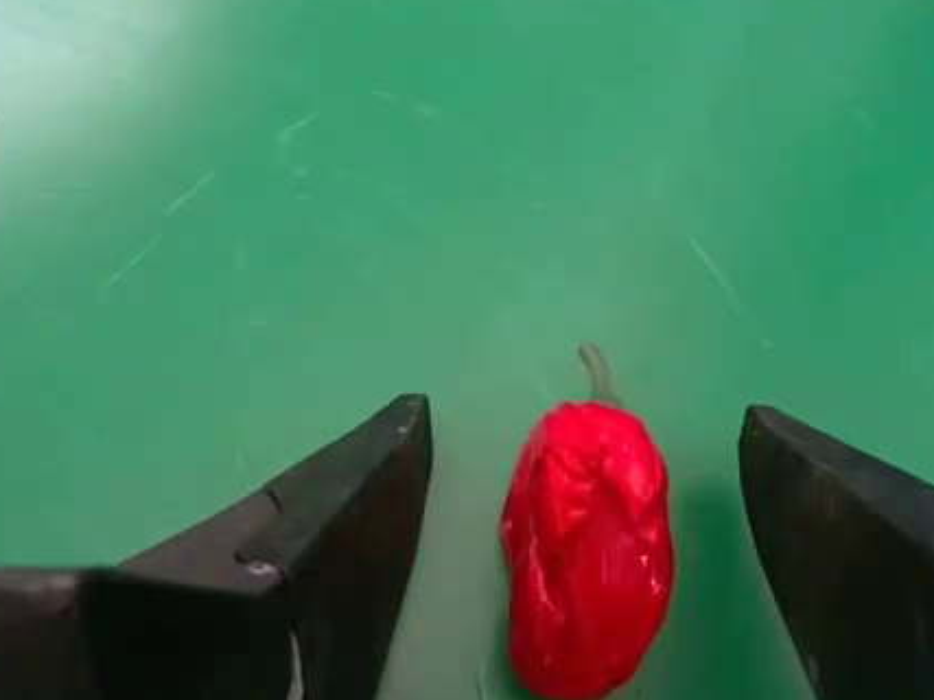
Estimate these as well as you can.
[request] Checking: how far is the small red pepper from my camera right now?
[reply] Somewhere near 8.8 centimeters.
